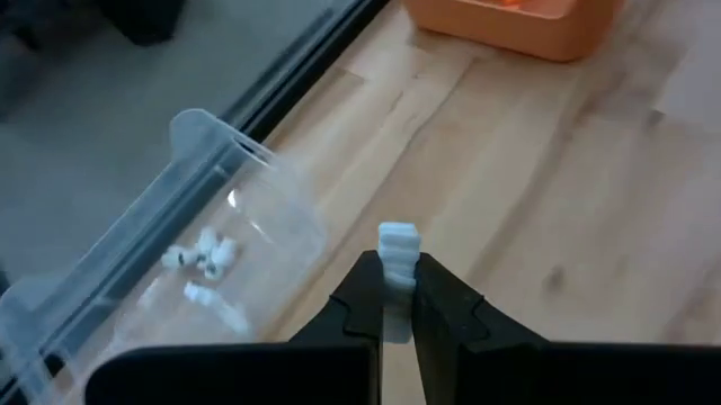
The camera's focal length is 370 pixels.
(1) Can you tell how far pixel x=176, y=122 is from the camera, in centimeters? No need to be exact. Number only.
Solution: 28
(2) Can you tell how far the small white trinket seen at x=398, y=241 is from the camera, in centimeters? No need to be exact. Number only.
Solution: 10
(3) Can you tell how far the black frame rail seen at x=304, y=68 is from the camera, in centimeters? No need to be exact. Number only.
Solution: 36
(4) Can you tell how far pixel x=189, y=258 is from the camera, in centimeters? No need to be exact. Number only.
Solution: 30
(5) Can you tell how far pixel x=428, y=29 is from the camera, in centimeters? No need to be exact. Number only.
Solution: 36
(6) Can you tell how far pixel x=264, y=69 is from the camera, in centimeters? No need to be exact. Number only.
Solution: 170
